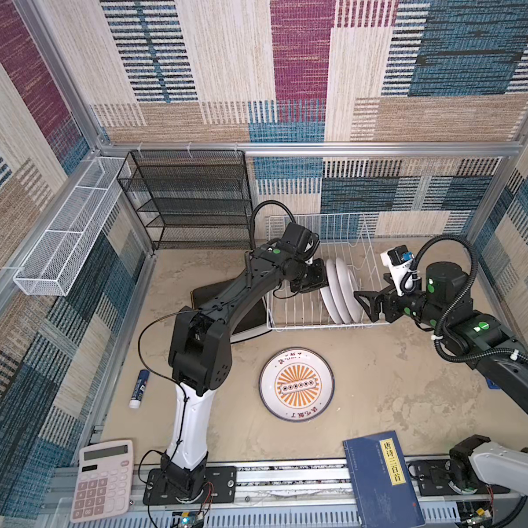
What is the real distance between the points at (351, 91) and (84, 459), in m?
1.090
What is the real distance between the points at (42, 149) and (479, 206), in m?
1.267
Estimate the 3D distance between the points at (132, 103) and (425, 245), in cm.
81.1
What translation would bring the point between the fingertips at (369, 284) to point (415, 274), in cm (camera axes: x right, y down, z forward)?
6.0, -2.4, -12.1
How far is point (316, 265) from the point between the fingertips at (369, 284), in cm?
14.5
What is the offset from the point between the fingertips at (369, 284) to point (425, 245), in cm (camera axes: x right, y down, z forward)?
7.0, -7.7, -14.5
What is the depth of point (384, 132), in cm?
95.2
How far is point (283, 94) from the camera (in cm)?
85.4
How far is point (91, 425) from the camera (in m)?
0.885
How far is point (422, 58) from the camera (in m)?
0.796
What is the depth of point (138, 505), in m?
0.732
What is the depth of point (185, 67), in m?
0.802
